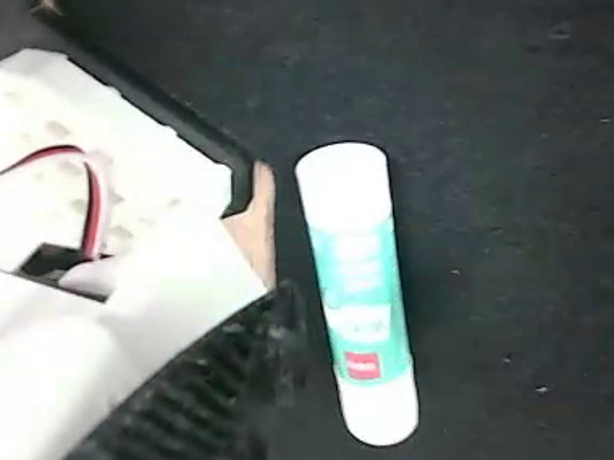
<question>Check whether the distance from the camera to the spot at pixel (286, 0) exceeds 9 centimetres. Reply YES or NO.</question>
<answer>YES</answer>
<question>Camera-to-glue stick at (354, 292) range? Round it. Don't use digits.</question>
<answer>Eighteen centimetres</answer>
<question>Guess how far the spot at pixel (110, 254) is from the lens. Round it. Don't use digits.</question>
<answer>Eighteen centimetres</answer>
<question>what depth is the spot at pixel (462, 179) at
Round it. Don't use digits.</question>
<answer>Seventeen centimetres</answer>
<question>Find the distance between the glue stick at (354, 292) and the spot at pixel (462, 179). Round it. Don't use digits.</question>
<answer>Four centimetres</answer>
<question>At what distance from the camera does the spot at pixel (506, 259) appear? Round it. Don't use digits.</question>
<answer>Eighteen centimetres</answer>
